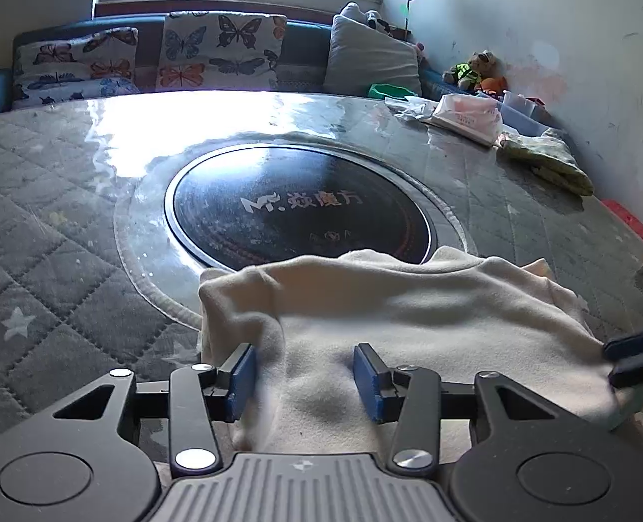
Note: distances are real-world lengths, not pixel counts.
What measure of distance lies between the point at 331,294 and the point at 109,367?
12.4 cm

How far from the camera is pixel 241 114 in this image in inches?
18.43

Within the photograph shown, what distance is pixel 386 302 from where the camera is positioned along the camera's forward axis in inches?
8.10

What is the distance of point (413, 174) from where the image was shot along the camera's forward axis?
418mm

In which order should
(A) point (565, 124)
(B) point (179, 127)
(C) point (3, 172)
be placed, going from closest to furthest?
(C) point (3, 172) < (B) point (179, 127) < (A) point (565, 124)

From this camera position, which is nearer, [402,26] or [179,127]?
[179,127]

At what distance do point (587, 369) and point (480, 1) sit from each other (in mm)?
2325

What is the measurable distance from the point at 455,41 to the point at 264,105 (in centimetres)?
204.5

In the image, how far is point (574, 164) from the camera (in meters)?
0.569

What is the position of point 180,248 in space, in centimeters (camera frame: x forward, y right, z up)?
(24.3, -9.7, 0.9)

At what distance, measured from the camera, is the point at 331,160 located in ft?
1.325

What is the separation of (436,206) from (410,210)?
0.039 meters

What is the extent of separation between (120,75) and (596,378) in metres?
1.843

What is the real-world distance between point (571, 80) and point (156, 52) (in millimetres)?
2002

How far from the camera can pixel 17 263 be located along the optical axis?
7.57 inches

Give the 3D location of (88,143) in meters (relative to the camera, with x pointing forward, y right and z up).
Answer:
(0.339, -0.256, 0.131)

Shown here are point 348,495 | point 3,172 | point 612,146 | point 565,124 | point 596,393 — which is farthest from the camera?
point 565,124

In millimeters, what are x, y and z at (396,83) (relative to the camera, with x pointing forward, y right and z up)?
(1892, 426, 993)

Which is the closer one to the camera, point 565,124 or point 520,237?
point 520,237

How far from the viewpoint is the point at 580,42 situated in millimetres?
1232

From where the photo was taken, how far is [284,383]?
149 mm

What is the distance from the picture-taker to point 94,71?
1275mm

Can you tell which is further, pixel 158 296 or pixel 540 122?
pixel 540 122
